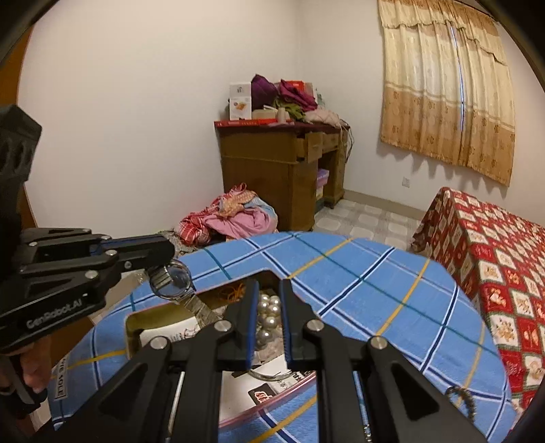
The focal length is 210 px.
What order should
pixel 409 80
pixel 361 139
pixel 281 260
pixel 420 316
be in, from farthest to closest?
pixel 361 139, pixel 409 80, pixel 281 260, pixel 420 316

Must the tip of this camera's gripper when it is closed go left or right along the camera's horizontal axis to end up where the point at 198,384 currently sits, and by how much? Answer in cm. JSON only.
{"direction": "left", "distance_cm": 2.2}

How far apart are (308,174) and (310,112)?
53.0 cm

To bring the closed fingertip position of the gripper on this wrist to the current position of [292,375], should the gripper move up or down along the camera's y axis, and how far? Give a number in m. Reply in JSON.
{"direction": "down", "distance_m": 0.112}

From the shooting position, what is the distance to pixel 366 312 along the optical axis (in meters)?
0.24

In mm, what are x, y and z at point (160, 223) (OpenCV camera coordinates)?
(-627, -55, 1132)

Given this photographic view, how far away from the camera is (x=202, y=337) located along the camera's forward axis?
0.232 ft

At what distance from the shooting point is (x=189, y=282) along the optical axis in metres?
0.15

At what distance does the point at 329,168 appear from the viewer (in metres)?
1.75

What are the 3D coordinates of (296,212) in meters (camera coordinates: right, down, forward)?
(0.188, -0.126, 1.298)

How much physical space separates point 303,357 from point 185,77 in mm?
1349

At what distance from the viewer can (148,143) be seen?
0.90 meters

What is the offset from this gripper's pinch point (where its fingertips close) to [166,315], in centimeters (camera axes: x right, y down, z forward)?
(-12.2, 6.4, 9.0)

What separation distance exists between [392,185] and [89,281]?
225.2 cm

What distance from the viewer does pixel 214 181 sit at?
4.569 feet

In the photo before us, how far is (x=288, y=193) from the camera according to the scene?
3.930 feet

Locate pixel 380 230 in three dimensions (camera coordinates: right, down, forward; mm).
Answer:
(982, -18, 1603)

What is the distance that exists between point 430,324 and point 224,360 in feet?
0.94

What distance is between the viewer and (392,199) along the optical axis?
6.094 ft

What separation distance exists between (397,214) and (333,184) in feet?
2.55

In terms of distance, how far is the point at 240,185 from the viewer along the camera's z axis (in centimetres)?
125.7

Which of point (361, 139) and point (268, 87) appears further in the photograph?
point (361, 139)

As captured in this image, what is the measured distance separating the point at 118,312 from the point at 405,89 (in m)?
2.25

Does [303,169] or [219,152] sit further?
[219,152]

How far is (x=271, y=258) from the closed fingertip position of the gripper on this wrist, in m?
0.22

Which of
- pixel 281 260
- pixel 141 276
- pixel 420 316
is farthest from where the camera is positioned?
pixel 141 276
